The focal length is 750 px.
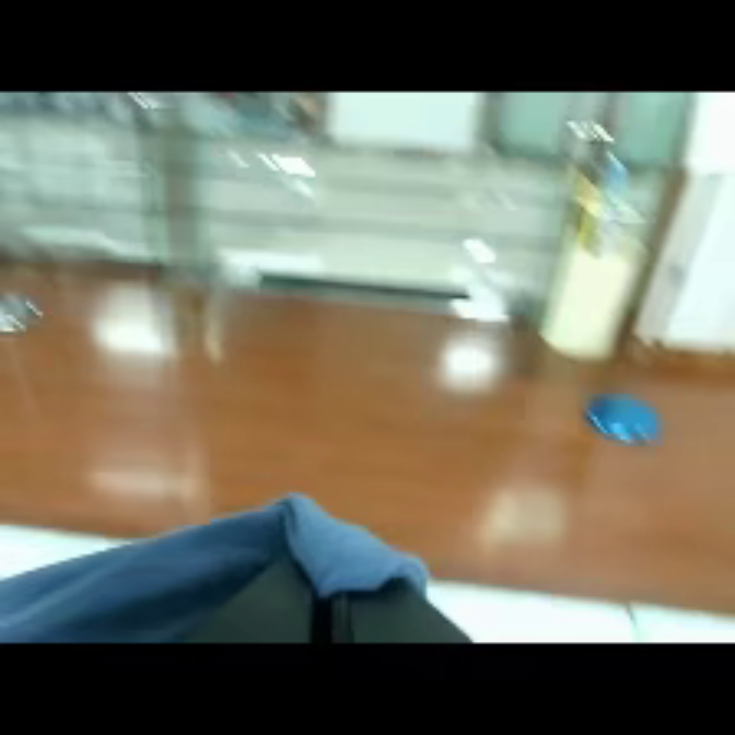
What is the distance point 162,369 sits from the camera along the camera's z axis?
4.072 ft

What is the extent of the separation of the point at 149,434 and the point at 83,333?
32.1 cm

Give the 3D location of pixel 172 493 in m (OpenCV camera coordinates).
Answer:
(-0.196, 0.114, 1.005)

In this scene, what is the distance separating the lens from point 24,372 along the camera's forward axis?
47.88 inches

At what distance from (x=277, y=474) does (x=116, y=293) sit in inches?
23.36

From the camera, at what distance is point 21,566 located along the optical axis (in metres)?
0.903

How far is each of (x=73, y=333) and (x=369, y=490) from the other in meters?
0.628

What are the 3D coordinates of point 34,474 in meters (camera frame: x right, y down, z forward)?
(-0.389, 0.090, 1.027)

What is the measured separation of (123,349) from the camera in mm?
1285

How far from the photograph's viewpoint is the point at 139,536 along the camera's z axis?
94.3 centimetres

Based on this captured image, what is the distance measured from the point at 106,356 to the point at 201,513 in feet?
1.372

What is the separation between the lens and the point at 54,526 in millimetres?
952

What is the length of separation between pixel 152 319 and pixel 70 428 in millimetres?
327

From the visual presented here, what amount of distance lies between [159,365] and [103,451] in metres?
0.226

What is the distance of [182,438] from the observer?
1.099 m

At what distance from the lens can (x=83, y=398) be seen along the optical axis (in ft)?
3.829

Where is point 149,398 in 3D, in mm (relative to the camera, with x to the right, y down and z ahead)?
(-265, -15, 1174)

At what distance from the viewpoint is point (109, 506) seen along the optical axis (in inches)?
38.72
